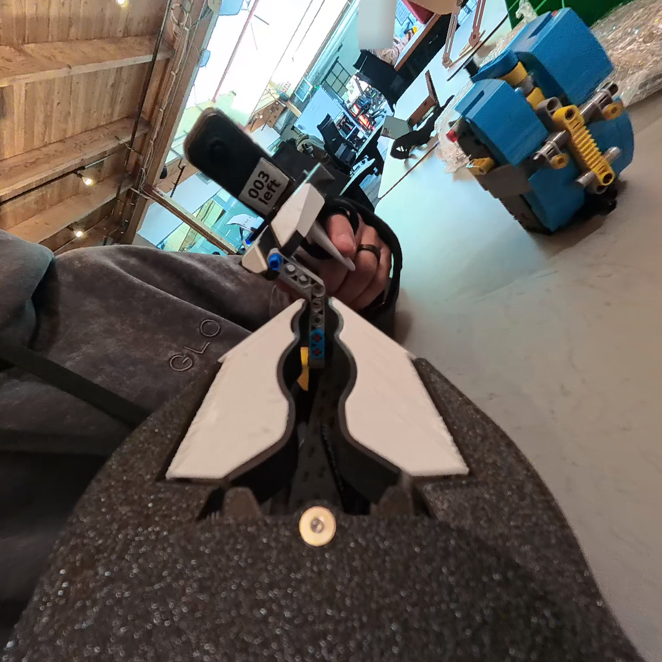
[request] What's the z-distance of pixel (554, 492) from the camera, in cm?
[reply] 14.3 centimeters
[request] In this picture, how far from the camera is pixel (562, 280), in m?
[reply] 0.206 meters
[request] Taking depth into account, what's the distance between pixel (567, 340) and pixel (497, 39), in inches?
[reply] 34.7 inches
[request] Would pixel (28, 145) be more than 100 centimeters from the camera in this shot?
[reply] yes
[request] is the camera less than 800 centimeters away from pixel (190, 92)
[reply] yes
